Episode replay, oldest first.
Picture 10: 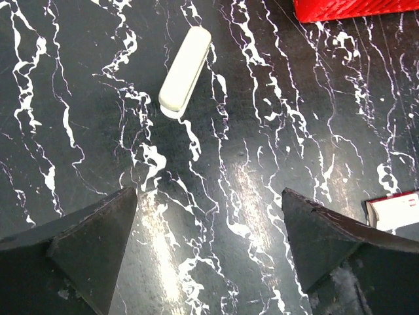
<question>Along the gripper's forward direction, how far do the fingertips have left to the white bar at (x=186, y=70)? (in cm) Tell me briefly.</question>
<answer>17.1 centimetres forward.</answer>
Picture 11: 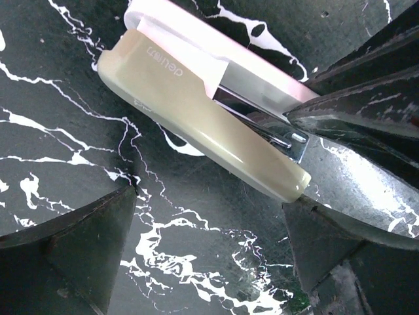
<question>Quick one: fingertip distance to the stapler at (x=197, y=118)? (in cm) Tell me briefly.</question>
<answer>The stapler at (x=197, y=118) is 6.2 centimetres away.</answer>
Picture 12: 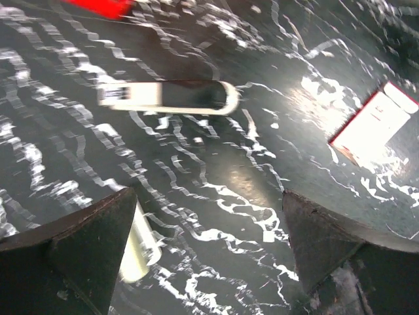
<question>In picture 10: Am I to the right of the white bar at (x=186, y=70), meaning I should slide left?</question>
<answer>yep</answer>
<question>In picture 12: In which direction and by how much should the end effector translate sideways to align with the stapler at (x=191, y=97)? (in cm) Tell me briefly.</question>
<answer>Roughly 1.7 centimetres to the left for the stapler at (x=191, y=97).</answer>
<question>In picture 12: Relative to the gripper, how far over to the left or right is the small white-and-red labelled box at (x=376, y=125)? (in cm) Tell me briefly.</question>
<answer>17.0 centimetres to the right.</answer>
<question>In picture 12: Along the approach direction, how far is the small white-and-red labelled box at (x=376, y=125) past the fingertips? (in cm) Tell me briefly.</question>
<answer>11.2 centimetres from the fingertips.</answer>
